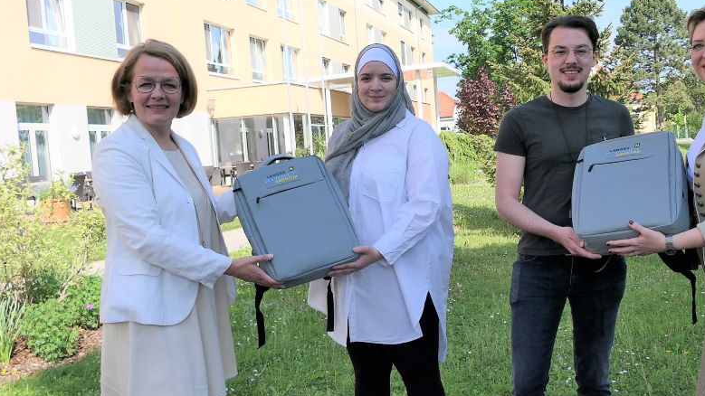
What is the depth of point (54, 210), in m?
6.062
